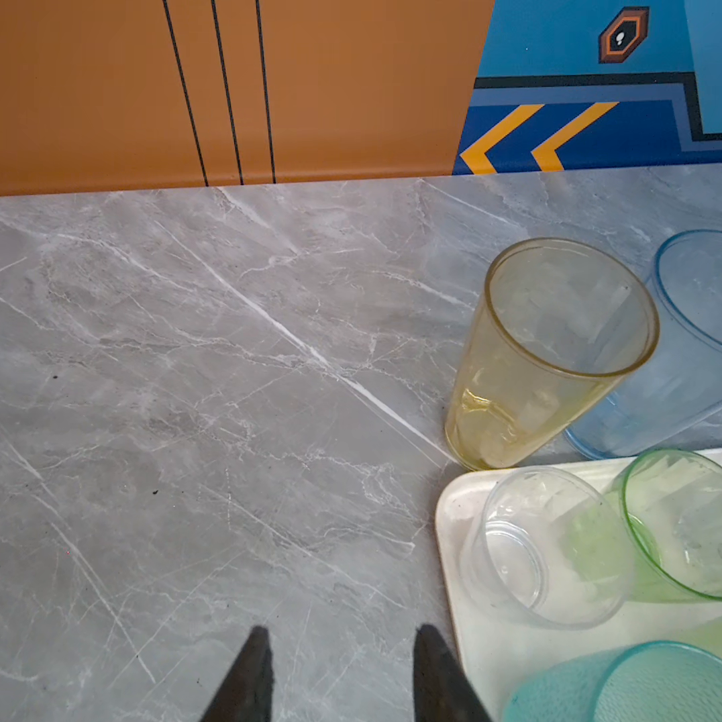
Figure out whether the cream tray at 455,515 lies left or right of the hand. right
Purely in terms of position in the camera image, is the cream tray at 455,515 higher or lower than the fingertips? higher
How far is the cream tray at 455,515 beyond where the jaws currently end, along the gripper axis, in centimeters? 17.6 centimeters
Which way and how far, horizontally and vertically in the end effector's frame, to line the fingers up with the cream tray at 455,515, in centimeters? right by 7.8 centimeters and down by 11.8 centimeters
